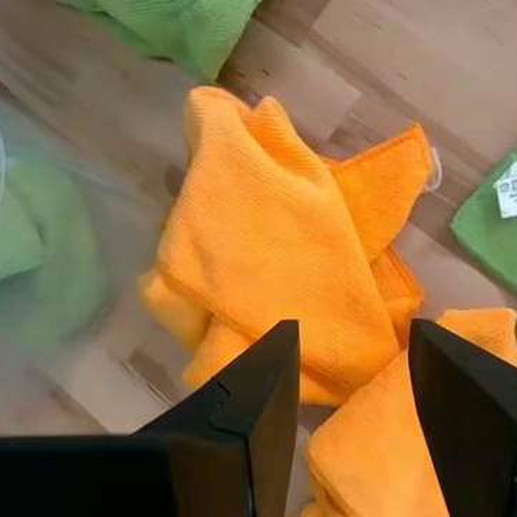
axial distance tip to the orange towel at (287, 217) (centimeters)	12.1
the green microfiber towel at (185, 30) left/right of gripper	left
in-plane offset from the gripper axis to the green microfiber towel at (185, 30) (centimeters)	left: 8.2, up: 8.4
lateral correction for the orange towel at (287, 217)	left
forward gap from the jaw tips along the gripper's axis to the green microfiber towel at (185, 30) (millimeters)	183
